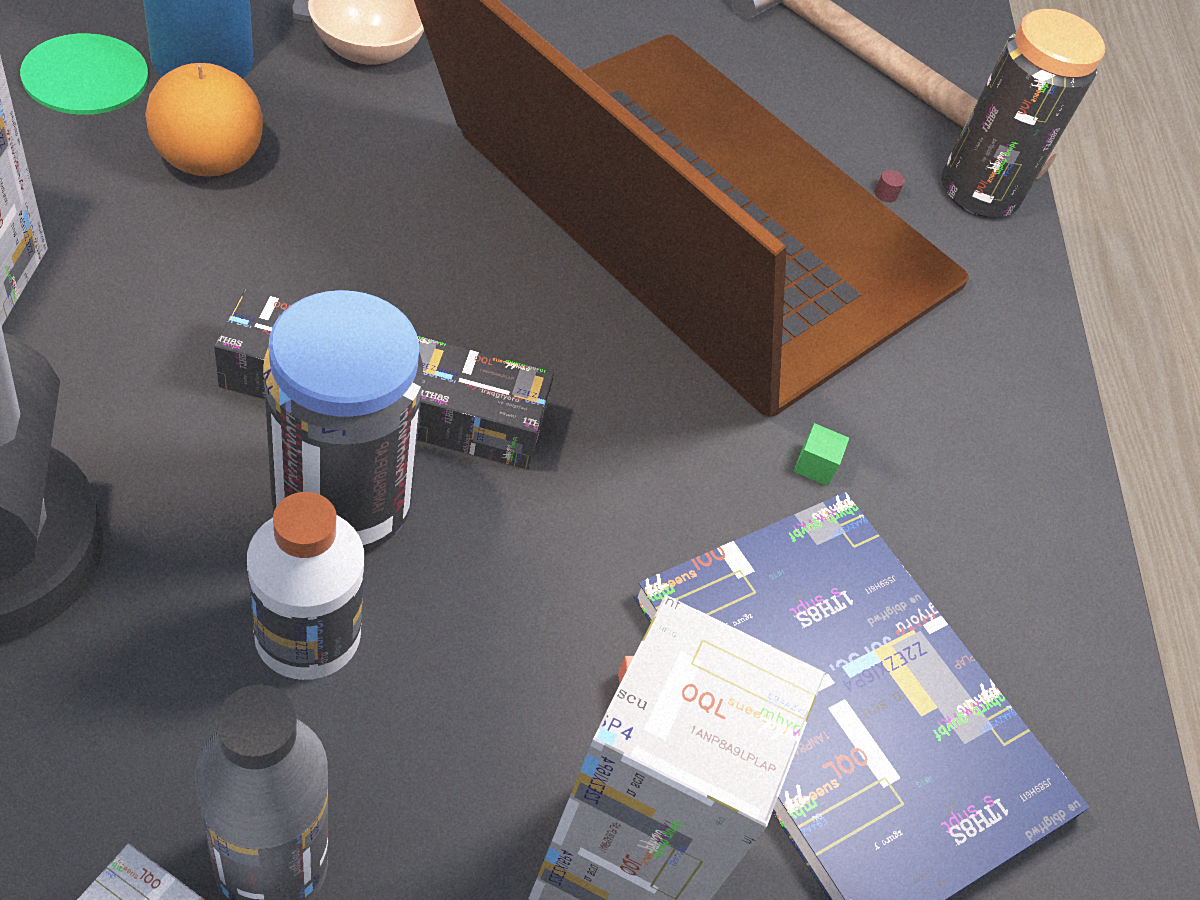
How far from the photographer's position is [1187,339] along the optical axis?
214.4cm

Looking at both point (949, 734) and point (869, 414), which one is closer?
point (949, 734)

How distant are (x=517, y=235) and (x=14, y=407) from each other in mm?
405

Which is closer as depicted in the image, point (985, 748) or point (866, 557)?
point (985, 748)

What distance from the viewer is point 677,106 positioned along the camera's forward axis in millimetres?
1020

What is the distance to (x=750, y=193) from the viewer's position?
3.193 ft

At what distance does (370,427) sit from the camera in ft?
2.116

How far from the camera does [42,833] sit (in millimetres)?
623

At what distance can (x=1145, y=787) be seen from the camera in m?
0.742

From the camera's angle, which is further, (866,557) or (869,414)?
(869,414)

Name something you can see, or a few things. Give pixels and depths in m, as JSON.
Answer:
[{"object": "bowl", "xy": [367, 28], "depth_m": 1.025}, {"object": "jar", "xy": [1022, 112], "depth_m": 0.938}]

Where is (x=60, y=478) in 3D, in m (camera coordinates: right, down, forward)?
(-0.296, 0.016, 0.701)

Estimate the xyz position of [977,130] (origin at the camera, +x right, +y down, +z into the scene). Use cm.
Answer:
(28.8, -24.4, 97.5)

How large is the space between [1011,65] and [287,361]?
589 millimetres

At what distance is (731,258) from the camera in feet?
2.335

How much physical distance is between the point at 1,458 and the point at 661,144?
1.213ft

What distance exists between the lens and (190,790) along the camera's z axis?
648 millimetres

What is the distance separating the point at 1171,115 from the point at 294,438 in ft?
7.759
